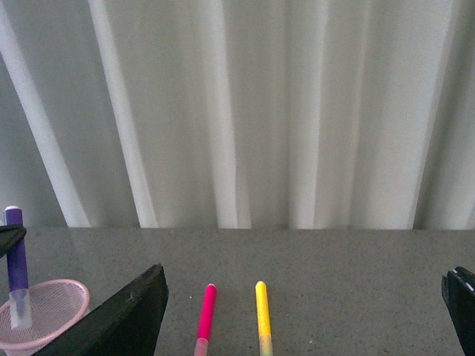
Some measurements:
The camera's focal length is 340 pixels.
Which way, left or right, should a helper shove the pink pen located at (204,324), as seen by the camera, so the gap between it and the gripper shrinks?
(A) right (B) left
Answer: A
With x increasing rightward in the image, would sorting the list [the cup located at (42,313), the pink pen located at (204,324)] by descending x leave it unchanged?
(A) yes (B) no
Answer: B
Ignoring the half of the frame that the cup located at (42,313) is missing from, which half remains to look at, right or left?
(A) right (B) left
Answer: B
